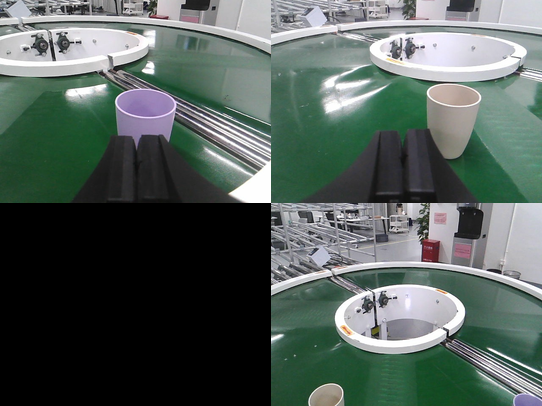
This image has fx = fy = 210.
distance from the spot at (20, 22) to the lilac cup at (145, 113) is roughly 1.4 metres
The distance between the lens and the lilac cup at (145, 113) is 0.3 metres.
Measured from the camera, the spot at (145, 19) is 1.5 metres away.
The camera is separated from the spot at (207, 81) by 0.6 metres.
